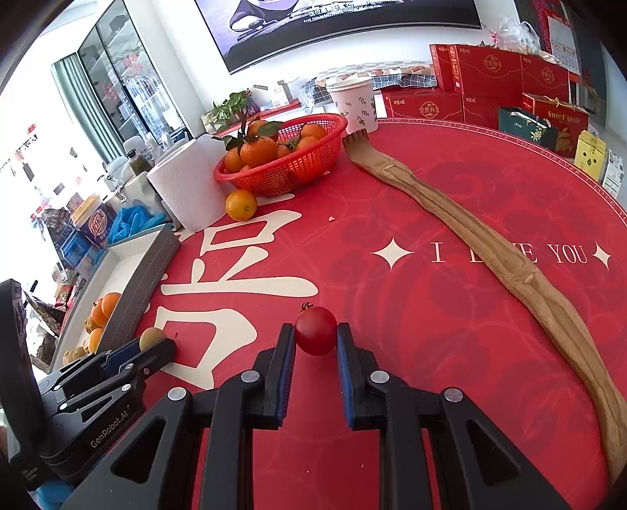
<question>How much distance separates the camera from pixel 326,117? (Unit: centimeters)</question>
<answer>The camera is 27.8 centimeters from pixel 326,117.</answer>
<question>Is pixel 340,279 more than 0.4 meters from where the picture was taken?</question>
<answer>no</answer>
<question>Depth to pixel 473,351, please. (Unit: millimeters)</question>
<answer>Its depth is about 101 millimeters.</answer>
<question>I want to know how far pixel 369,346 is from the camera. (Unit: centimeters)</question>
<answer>Estimated at 12.5 centimeters.</answer>
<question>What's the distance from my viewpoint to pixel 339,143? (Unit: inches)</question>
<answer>It's about 9.6 inches away.</answer>
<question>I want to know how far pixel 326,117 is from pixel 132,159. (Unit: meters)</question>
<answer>approx 0.293 meters</answer>
